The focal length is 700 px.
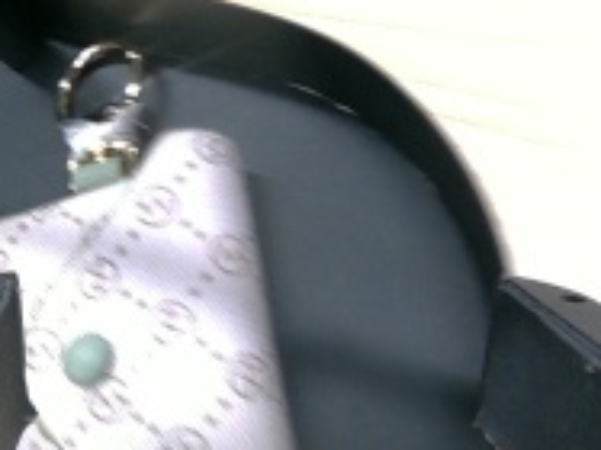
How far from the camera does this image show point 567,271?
14.9cm

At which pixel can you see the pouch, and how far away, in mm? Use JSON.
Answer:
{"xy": [184, 294], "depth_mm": 151}

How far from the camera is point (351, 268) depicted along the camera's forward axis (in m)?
0.153

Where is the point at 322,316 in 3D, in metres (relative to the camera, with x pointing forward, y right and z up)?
(0.151, 0.004, -0.020)

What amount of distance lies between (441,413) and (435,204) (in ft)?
0.142

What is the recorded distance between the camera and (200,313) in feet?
0.489

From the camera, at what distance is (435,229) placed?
15.2 cm

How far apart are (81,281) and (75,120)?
47 mm

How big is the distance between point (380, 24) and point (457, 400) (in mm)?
89

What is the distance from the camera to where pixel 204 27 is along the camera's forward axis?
0.163m

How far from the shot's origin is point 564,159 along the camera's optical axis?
15.6 cm

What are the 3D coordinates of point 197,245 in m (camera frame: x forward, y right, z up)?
(0.153, -0.023, -0.005)

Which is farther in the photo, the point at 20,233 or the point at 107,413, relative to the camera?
the point at 20,233

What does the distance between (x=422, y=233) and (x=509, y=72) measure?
0.042m

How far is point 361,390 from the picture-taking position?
0.145 meters

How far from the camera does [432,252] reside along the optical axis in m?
0.151

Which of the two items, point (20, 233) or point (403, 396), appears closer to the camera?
point (403, 396)
